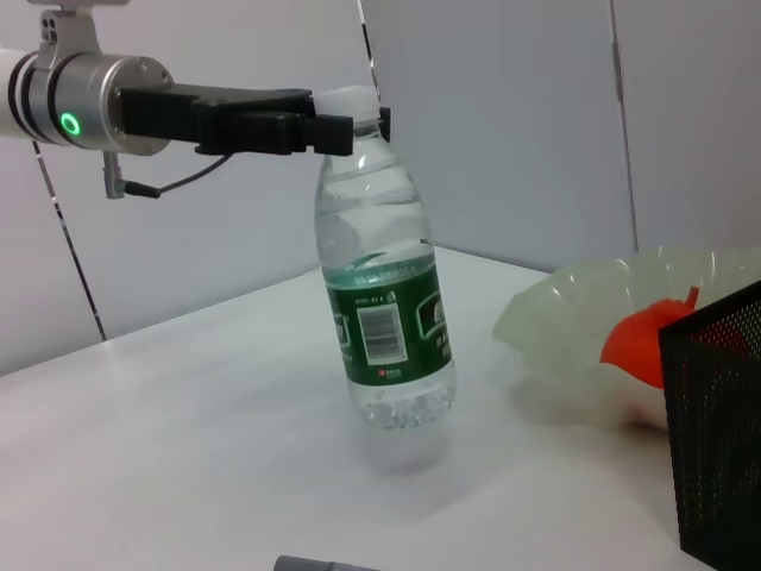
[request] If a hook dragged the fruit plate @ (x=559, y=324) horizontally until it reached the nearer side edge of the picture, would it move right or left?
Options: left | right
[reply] right
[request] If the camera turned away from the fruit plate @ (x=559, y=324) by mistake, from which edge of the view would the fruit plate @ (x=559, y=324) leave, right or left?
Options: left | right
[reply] right
